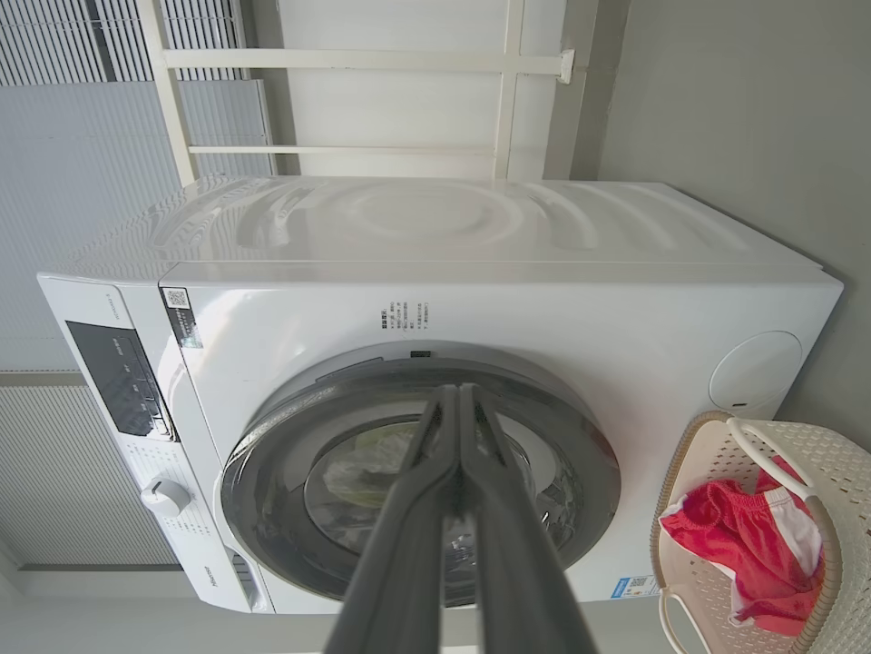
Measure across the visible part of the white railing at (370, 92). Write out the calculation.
Actual size: about 86.3 cm
Endpoints: (158, 92), (515, 92)
Size in the image = 515 - 158 = 357 px
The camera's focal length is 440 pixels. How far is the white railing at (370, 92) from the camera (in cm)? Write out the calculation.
Distance from the camera = focal length * actual size / size in the image = 440 * 86.3 / 357 = 106.4 cm
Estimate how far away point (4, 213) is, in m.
1.24
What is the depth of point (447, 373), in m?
0.42
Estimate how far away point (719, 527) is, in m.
0.54
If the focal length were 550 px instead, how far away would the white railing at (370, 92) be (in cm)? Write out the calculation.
Distance from the camera = focal length * actual size / size in the image = 550 * 86.3 / 357 = 133.0 cm
